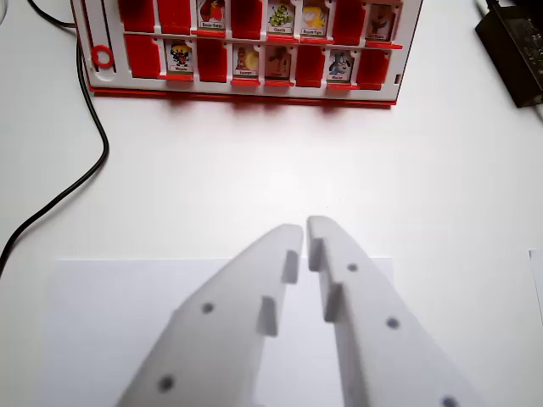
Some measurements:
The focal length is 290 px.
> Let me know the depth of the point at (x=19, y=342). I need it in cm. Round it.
I'd estimate 22 centimeters.
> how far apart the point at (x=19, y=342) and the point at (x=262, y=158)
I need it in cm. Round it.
~24 centimeters
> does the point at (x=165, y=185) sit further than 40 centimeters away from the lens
nope
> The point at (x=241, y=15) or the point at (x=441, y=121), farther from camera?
The point at (x=441, y=121) lies farther out.
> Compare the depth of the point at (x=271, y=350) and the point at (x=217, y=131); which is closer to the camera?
The closer one is the point at (x=271, y=350).
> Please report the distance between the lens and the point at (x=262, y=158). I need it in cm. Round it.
It's 29 centimeters away.
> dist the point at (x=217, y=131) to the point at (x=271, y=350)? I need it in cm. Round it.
Looks like 20 centimeters.
